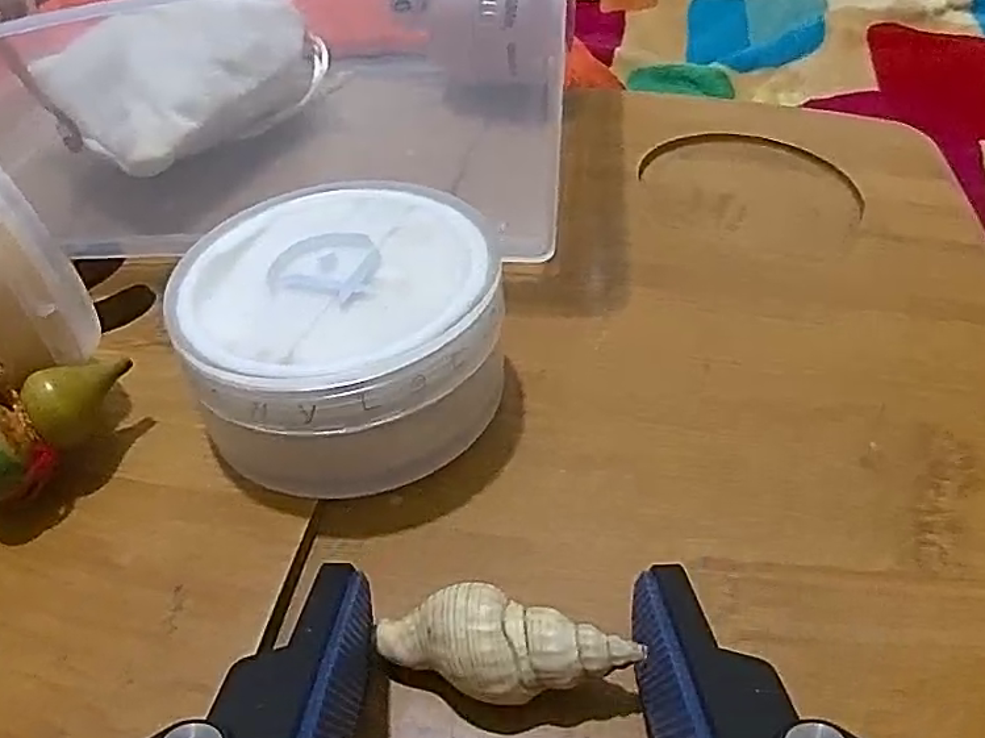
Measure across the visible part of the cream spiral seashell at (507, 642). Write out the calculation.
Real size ≈ 1.5 cm
Opposite edges: (485, 703), (523, 603)
Size in the image = sqrt((523 - 485)^2 + (703 - 603)^2) = 107 px
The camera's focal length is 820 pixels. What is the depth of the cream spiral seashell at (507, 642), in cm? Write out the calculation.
Depth = focal length * real size / size in the image = 820 * 1.5 / 107 = 11.5 cm
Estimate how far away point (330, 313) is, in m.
0.14
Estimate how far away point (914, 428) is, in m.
0.15
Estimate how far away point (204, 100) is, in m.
0.17
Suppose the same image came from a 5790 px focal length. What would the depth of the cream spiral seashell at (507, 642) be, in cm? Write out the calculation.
Depth = focal length * real size / size in the image = 5790 * 1.5 / 107 = 81.2 cm
